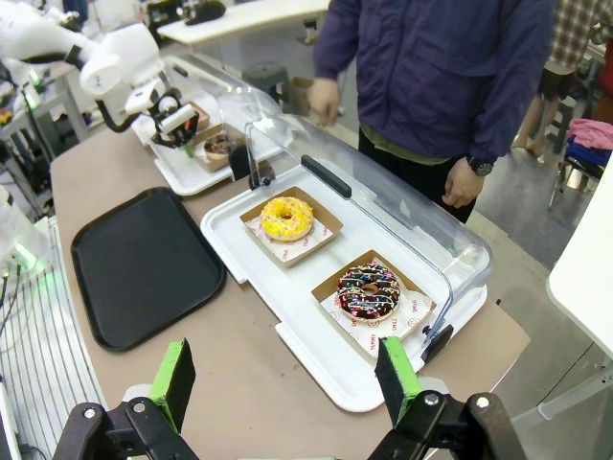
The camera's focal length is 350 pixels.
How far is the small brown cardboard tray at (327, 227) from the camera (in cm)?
63.3
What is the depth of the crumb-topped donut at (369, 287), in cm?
51.6
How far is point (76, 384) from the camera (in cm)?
57.1
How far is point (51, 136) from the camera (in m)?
1.95
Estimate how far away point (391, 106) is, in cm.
70.8
